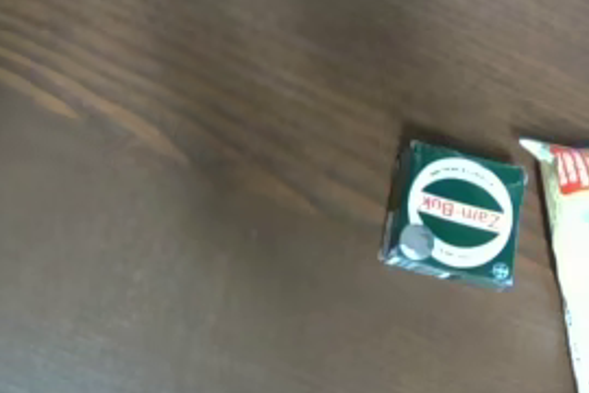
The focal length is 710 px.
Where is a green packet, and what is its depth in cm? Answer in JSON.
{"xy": [454, 191], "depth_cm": 35.9}
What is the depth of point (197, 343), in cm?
35.1
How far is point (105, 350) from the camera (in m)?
0.345
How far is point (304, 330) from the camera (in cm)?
35.8
